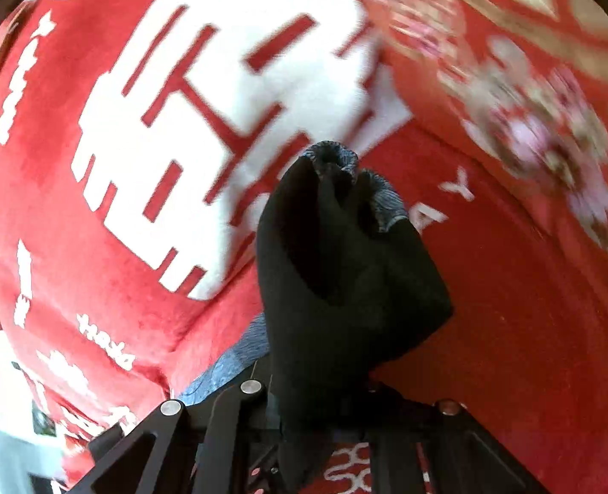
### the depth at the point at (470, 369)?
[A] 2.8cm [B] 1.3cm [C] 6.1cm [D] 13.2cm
D

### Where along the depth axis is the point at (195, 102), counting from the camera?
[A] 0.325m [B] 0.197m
B

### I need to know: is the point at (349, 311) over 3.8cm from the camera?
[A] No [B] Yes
B

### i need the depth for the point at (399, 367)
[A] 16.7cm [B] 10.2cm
A

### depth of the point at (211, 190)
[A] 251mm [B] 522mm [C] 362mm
A

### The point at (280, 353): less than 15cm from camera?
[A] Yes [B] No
A

